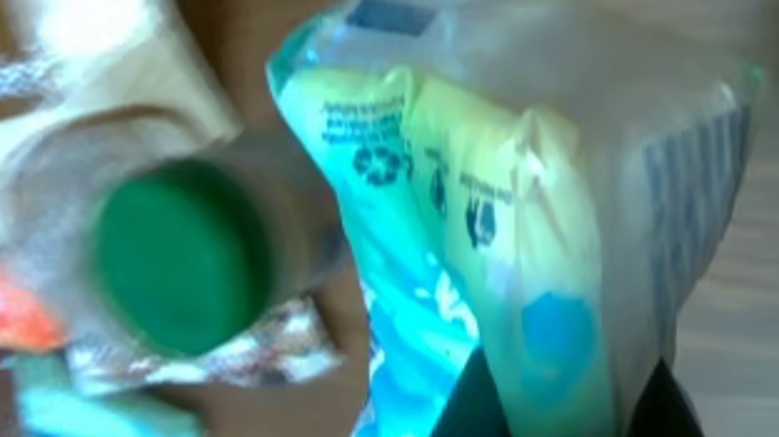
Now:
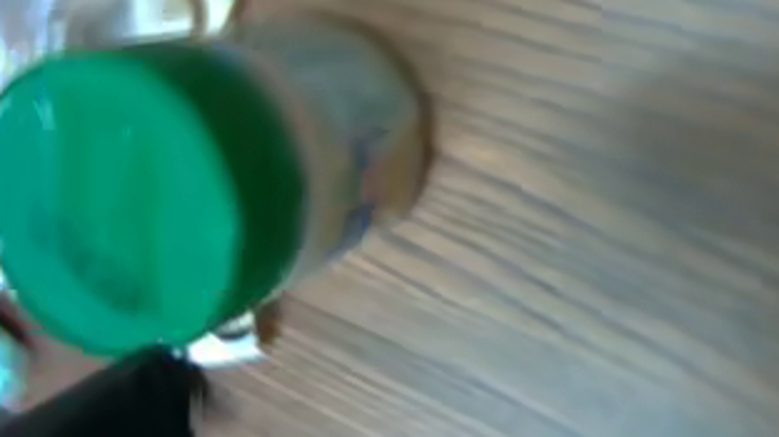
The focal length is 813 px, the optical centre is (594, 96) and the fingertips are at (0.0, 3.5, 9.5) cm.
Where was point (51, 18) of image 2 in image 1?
[116, 178]
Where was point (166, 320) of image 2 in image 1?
[210, 323]
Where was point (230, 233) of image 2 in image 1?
[219, 255]
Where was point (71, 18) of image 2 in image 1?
[127, 174]
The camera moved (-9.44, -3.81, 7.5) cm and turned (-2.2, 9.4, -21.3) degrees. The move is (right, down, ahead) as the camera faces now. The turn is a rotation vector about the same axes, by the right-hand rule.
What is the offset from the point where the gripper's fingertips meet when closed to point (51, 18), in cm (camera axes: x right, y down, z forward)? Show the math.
In image 1: (116, 178)
Lens distortion: small
Without the rotation = (116, 178) rotated by (2.2, -9.4, 21.3) degrees = (-73, -73)
Parallax in x = -73 - 51 = -124 px
Pixels from centre = -73 - 594 = -667 px
Depth = (focal length × move right - pixels from centre × move ahead) / parallax = (813 × (-9.44) - (-667) × 7.5) / (-124) = (-7674.72 - (-5002.5)) / (-124) = -2672.22 / (-124) = 21.6 cm
Right of the camera ≈ -14.7 cm
Down from the camera ≈ -2.1 cm
From the fingertips = (right, down, depth) - fingertips = (-14.7, -2.1, 21.6) - (0.0, 3.5, 9.5) = (-14.7, -5.6, 12.1) cm
Would closing now pinch that exact spot? no
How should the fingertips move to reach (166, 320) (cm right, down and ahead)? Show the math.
In image 1: (210, 323)
Lens distortion: small
Without the rotation = (210, 323) rotated by (2.2, -9.4, 21.3) degrees = (-21, 117)
Parallax in y = 117 - 320 = -203 px
Pixels from centre = 117 - 96 = 21 px
Depth = (focal length × move down - pixels from centre × move ahead) / parallax = (813 × (-3.81) - 21 × 7.5) / (-203) = (-3097.53 - 157.5) / (-203) = -3255.03 / (-203) = 16.0 cm
Right of the camera = (x - centre x) × depth / focal length = (166 - 594) × 16.0 / 813 = -8.4 cm
Down from the camera = (y - centre y) × depth / focal length = (320 - 96) × 16.0 / 813 = 4.4 cm
From the fingertips = (right, down, depth) - fingertips = (-8.4, 4.4, 16.0) - (0.0, 3.5, 9.5) = (-8.4, 0.9, 6.5) cm
Would closing now pinch that exact spot? no
